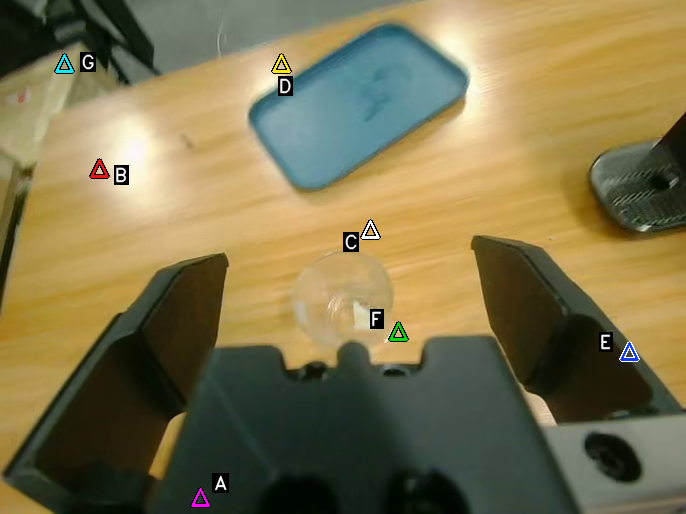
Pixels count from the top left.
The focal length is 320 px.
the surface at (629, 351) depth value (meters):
0.063
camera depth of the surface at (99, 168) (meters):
0.437
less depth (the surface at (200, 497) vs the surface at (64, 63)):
surface at (200, 497)
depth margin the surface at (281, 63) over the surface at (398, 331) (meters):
0.149
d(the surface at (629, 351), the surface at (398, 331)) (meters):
0.230
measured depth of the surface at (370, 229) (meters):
0.330
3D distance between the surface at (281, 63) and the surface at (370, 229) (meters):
0.293
